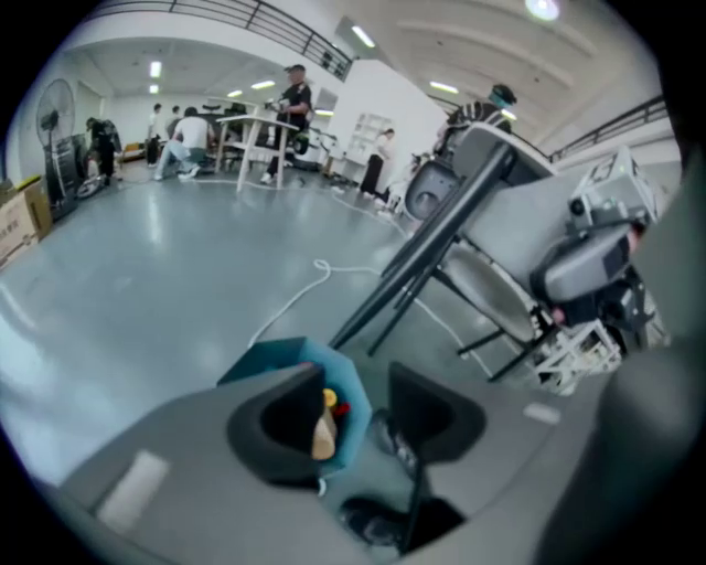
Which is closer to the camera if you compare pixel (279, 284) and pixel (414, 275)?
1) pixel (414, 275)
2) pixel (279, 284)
1) pixel (414, 275)
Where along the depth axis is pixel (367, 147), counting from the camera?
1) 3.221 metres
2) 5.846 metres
1) 3.221 metres
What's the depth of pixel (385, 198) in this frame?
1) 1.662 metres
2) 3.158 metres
2) 3.158 metres
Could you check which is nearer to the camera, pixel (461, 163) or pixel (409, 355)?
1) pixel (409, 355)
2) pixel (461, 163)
2) pixel (461, 163)
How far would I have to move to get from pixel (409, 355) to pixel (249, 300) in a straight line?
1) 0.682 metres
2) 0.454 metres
1) 0.682 metres
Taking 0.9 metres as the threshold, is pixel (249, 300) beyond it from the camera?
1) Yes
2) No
2) No
